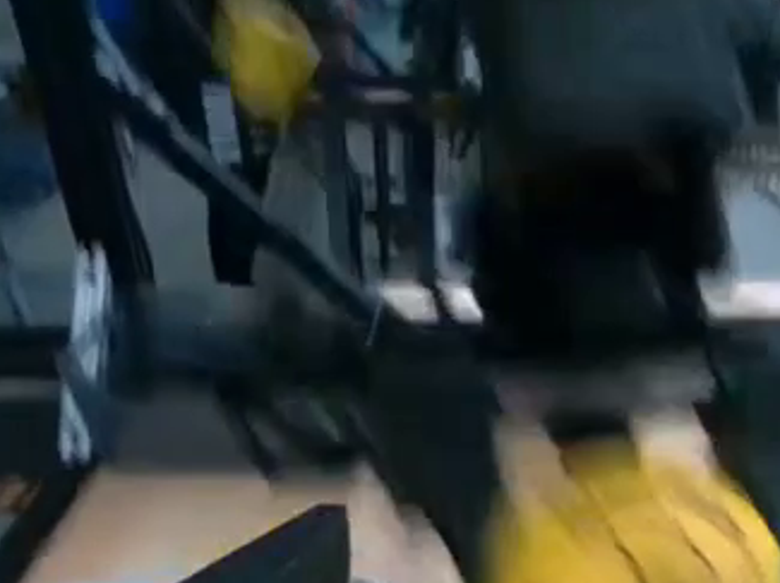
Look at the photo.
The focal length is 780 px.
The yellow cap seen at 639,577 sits 1.0 in from the gripper's fingertips.
